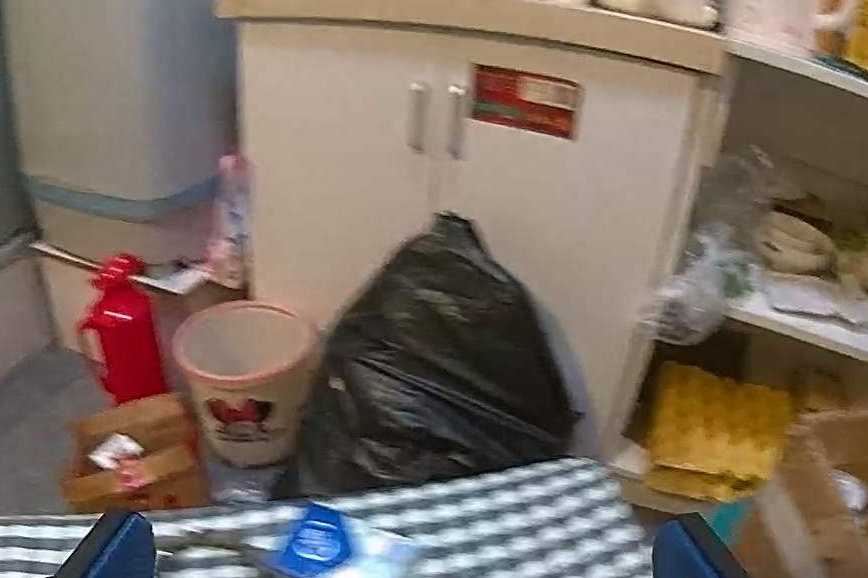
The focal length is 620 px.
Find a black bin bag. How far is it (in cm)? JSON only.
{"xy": [438, 357], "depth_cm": 84.0}
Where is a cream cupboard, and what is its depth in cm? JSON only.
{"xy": [468, 157], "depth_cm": 82.8}
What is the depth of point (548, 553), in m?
0.362
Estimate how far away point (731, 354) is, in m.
1.137
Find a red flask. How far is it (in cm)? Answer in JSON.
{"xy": [122, 327], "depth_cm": 97.3}
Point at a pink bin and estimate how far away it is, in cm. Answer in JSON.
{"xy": [247, 382], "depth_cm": 95.9}
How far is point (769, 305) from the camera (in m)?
0.792
